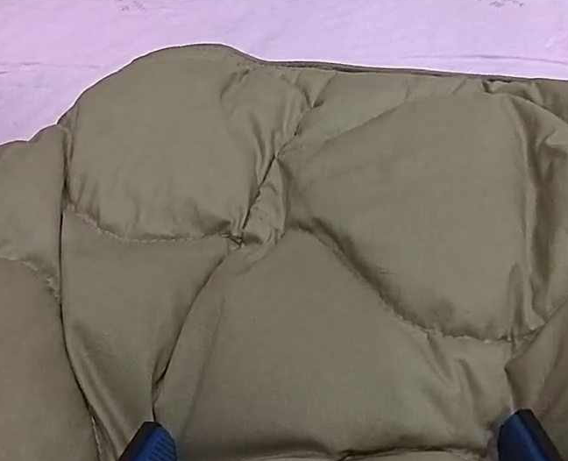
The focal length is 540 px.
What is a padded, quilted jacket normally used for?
It is worn to keep a person warm in cold weather.

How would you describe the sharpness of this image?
Slightly soft, but clear enough

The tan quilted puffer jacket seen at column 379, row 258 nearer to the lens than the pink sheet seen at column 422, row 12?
Yes.

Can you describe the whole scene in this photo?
A padded, quilted olive-brown item, which looks like a puffer garment, lies spread over a pale pink surface. Curved stitching lines divide it into puffy sections. Two dark blue gripper tips poke in at the bottom edge.

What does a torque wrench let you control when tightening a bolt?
It lets you control how much turning force is applied to the bolt.

